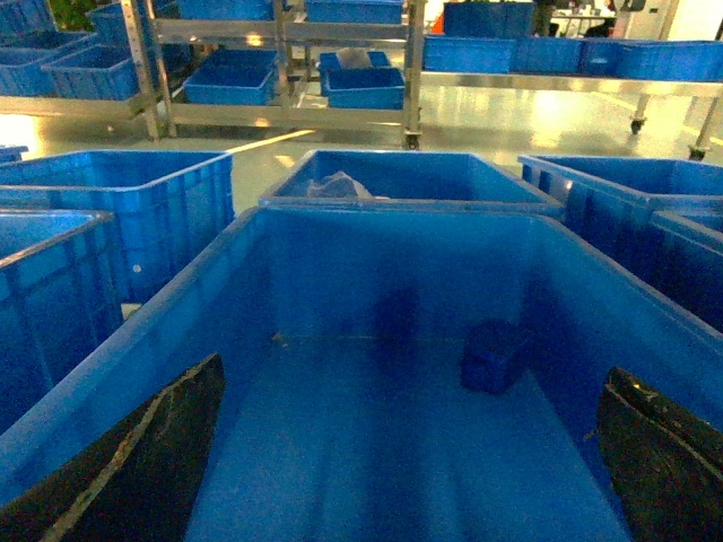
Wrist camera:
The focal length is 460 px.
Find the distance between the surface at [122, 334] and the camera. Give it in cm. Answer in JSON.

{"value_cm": 22.8}

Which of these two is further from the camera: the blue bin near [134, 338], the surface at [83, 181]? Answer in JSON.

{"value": "surface at [83, 181]"}

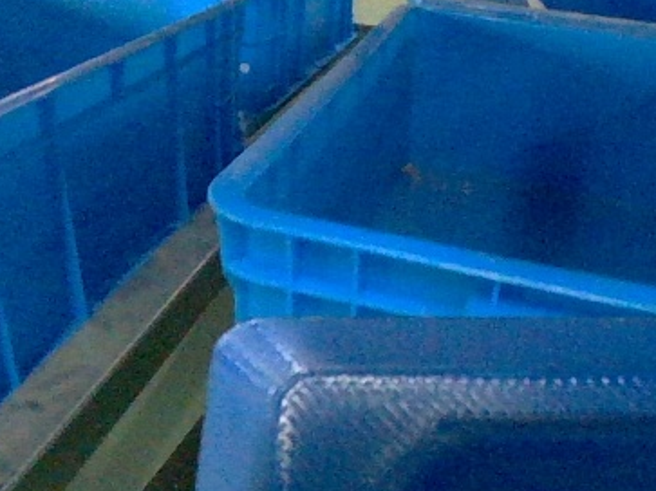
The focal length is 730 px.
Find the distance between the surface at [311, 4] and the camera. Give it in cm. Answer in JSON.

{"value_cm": 90.8}

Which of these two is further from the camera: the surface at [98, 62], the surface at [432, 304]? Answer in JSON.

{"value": "surface at [98, 62]"}

